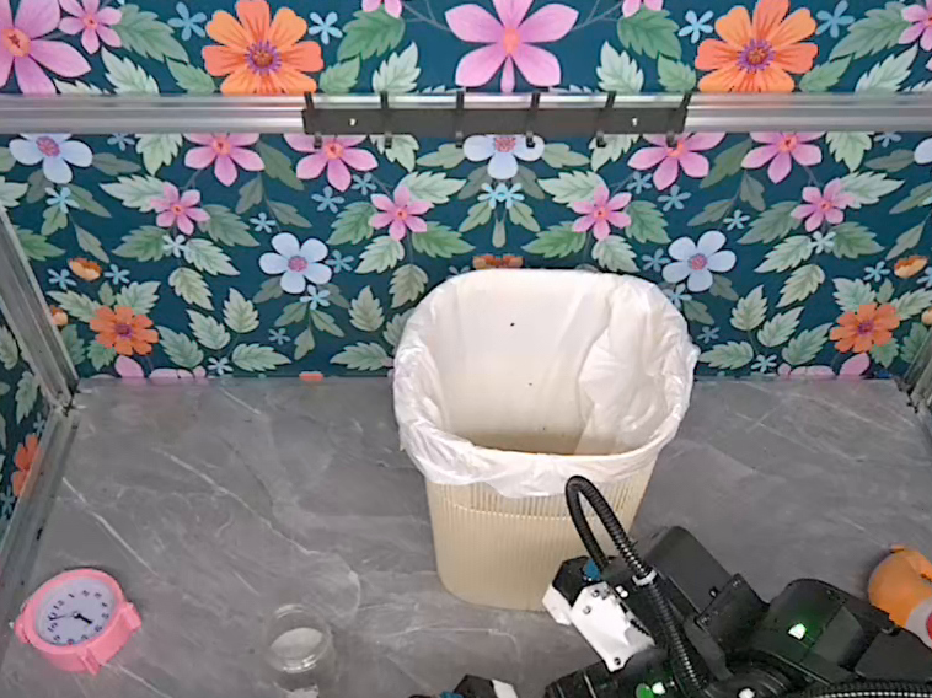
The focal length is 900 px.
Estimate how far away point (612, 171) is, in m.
1.025
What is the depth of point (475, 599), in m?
1.004
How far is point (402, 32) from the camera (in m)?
0.896
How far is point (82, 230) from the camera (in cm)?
107.3
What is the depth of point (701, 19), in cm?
88.6
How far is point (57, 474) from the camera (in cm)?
115.0
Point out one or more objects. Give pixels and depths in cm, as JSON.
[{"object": "white plastic bin liner", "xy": [536, 382], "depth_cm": 98.4}, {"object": "black hook rail", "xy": [383, 118], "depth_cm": 93.4}]
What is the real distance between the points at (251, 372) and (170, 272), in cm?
18.5
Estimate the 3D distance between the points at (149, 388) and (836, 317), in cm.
93.1
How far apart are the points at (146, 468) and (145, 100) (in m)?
0.440
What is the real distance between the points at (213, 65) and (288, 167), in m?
0.132
